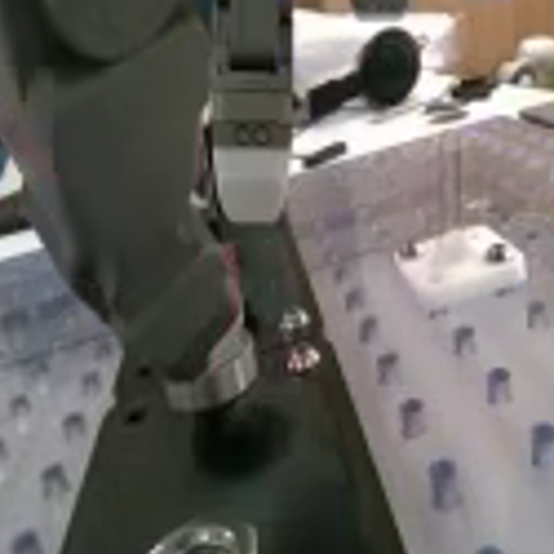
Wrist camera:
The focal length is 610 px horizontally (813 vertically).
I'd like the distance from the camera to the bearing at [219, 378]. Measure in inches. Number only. 5.9
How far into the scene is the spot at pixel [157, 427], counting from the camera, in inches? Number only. 6.7
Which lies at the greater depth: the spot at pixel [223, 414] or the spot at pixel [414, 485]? spot at pixel [223, 414]
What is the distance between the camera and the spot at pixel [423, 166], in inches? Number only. 14.2
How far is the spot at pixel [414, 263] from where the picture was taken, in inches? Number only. 8.6
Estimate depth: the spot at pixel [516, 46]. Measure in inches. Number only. 99.2
